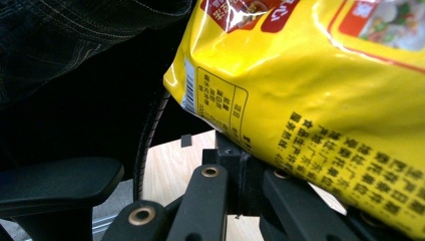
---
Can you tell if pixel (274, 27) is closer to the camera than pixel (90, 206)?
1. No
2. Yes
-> 2. Yes
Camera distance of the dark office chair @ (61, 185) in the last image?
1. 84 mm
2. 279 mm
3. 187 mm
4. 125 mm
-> 2. 279 mm
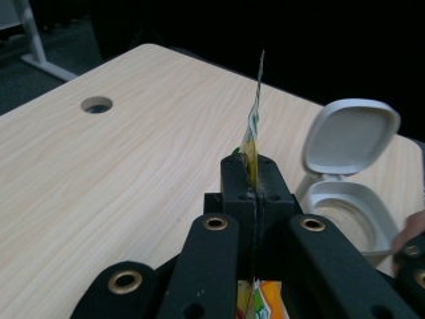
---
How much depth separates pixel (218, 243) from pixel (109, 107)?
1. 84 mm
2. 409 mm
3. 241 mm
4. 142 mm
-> 2. 409 mm
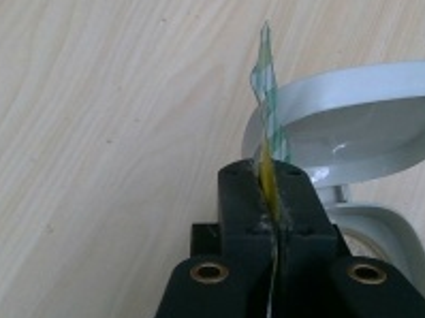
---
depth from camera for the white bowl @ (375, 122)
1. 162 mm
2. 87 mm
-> 1. 162 mm
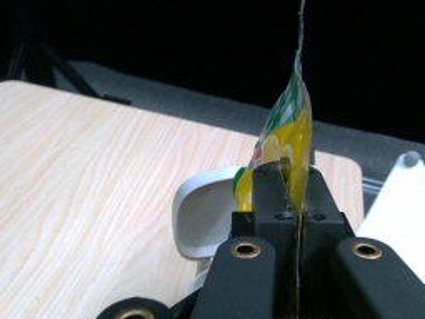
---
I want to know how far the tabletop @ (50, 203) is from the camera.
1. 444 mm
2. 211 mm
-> 1. 444 mm
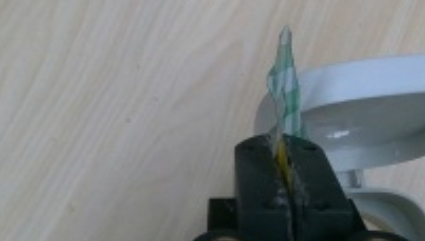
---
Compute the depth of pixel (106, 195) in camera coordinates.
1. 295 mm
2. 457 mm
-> 1. 295 mm
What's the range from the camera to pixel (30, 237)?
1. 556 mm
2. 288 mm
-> 2. 288 mm
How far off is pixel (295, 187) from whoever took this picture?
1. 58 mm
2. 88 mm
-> 2. 88 mm
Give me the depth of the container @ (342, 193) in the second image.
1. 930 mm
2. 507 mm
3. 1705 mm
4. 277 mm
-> 4. 277 mm
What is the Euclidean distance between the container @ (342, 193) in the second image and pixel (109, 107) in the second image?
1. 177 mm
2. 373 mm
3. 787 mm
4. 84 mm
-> 2. 373 mm
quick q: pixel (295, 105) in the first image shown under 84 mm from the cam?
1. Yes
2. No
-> 1. Yes
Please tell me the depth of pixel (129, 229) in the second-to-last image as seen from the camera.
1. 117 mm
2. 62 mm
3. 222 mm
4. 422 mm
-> 4. 422 mm
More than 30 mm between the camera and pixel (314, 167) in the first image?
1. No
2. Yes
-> 2. Yes
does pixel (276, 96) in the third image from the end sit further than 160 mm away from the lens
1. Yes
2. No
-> 2. No
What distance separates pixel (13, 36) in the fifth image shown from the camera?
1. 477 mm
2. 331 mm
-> 2. 331 mm
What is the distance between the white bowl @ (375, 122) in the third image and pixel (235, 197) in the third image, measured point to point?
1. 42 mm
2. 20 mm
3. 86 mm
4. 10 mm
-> 3. 86 mm
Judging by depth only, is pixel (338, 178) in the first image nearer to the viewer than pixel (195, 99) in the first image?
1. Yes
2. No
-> 1. Yes
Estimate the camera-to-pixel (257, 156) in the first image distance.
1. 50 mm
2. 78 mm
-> 2. 78 mm
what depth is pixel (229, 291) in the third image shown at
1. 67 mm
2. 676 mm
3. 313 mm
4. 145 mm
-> 1. 67 mm
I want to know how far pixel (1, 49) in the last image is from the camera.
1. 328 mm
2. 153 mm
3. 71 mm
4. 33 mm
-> 1. 328 mm
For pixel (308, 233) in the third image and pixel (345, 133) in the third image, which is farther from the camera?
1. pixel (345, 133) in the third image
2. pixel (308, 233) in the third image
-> 1. pixel (345, 133) in the third image
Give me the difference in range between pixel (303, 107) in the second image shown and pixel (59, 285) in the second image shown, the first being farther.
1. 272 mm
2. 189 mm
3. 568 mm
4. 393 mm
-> 1. 272 mm
